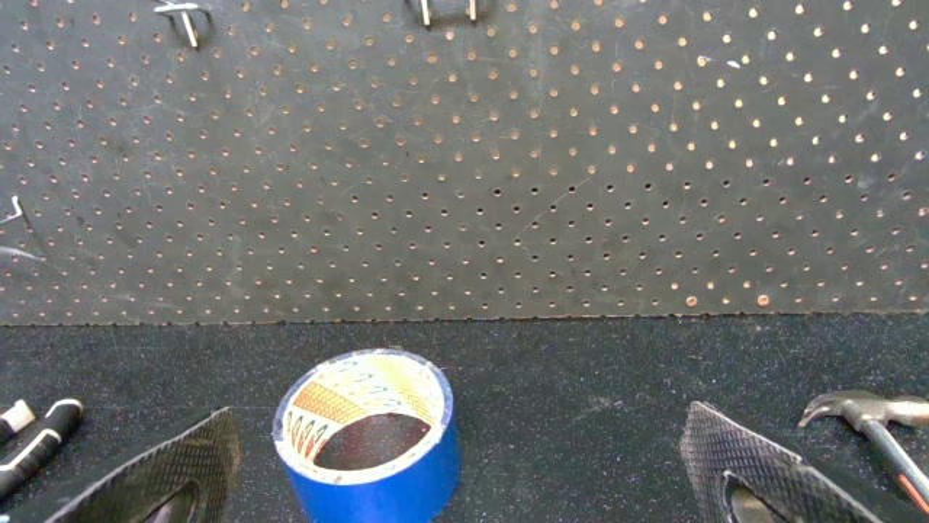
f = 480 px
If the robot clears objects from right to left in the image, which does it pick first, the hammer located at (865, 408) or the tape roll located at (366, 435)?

The hammer

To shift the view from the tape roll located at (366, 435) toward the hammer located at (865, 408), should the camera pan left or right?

Right

